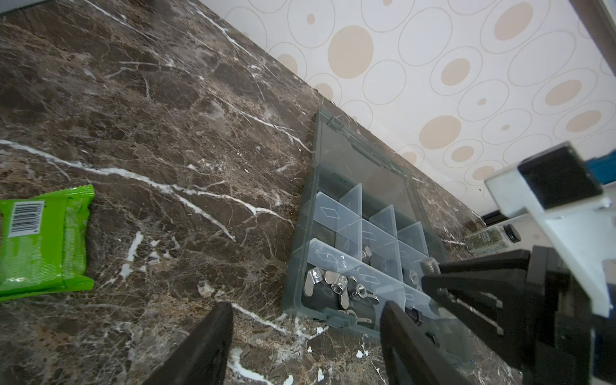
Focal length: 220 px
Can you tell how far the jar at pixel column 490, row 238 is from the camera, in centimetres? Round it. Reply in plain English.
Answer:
Along the camera's viewing axis, the jar at pixel column 490, row 238 is 54 cm out.
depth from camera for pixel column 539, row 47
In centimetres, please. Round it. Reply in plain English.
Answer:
Pixel column 539, row 47 lies at roughly 46 cm from the camera.
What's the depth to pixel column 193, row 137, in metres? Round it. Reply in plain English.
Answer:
From where the picture was taken, pixel column 193, row 137 is about 0.28 m away.
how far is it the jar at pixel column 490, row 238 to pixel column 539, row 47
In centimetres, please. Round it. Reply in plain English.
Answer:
Pixel column 539, row 47 lies at a distance from the jar at pixel column 490, row 238 of about 41 cm.
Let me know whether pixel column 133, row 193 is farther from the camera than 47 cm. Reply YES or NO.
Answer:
NO.
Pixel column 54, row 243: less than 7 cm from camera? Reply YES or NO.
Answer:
NO.
